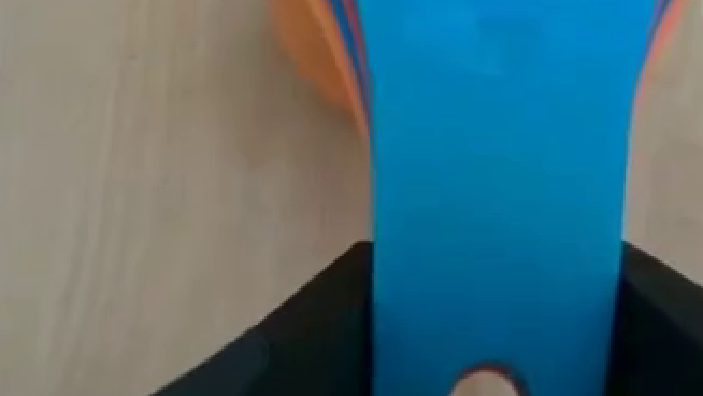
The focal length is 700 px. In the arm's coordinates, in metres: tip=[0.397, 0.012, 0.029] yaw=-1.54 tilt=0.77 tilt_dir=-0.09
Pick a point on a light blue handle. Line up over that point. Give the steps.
Light blue handle: pixel (493, 293)
Going straight down, the gripper lands at: (473, 265)
Error right in the image ≈ -0.002 m
Error up in the image ≈ -0.009 m
Image right, in the arm's axes = (cos(yaw), sin(yaw)) = (cos(-1.54), sin(-1.54)) = (0.031, -1.000)
Image up, in the arm's axes = (-sin(yaw), cos(yaw)) = (1.000, 0.031)
Move = error right · image right + error up · image up = -0.002 · (0.031, -1.000) + (-0.009) · (1.000, 0.031) = (-0.009, 0.002) m
New position = tip + move = (0.397, 0.012) + (-0.009, 0.002) = (0.388, 0.014) m
Distance to move = √((-0.009)² + 0.002²) = 0.009 m
Lined up to begin with (within 0.02 m)? 0.009 < 0.02, so yes
